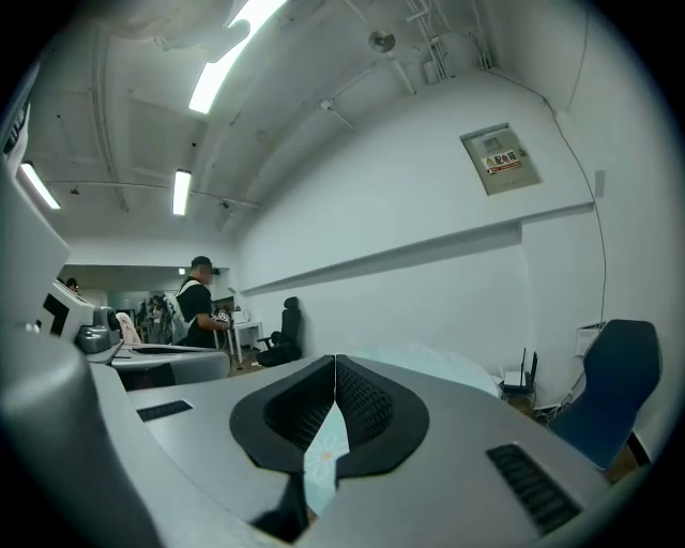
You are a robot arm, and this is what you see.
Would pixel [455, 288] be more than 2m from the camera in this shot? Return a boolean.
false
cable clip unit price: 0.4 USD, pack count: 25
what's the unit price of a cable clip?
The unit price is 0.4 USD.
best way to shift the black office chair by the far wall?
Hold it by a sturdy part of the frame and move it slowly so it doesn't tip.
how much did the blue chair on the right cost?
Can't tell from a photo.
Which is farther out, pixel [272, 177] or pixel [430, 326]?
pixel [272, 177]
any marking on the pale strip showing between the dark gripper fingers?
Yes, it has a flower-like design with an orange centre.
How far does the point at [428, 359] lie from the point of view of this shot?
0.81m
